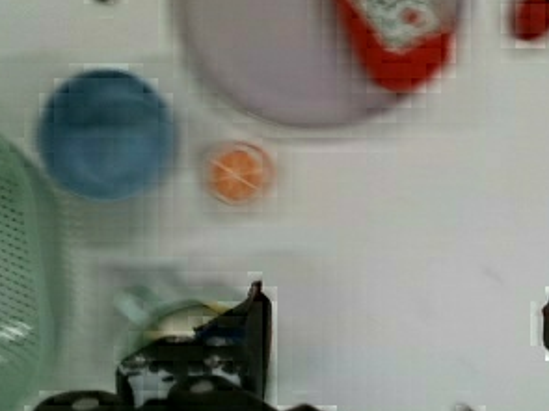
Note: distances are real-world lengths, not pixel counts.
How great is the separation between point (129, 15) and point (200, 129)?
112mm

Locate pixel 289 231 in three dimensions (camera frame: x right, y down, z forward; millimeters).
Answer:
(13, 23, 515)

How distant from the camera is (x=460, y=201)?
1.661 feet

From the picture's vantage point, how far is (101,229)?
514 mm

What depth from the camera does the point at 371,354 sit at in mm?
516

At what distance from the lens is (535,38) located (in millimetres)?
497

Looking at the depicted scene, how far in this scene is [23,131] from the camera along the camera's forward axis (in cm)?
50.8

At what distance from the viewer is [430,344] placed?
51.5 cm

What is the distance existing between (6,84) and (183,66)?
0.152 m

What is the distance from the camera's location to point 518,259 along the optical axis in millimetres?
506

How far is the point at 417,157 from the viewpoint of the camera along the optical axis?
50.6 cm

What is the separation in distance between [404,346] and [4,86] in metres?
0.419

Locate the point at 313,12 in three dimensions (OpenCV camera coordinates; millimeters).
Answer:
(34, -169, 501)

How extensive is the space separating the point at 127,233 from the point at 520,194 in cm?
35.0

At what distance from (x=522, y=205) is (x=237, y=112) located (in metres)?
0.265

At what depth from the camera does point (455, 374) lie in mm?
514

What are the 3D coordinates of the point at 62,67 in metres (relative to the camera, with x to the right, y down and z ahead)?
(-0.181, -0.118, 0.500)

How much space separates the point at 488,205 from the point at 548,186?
5.4 centimetres
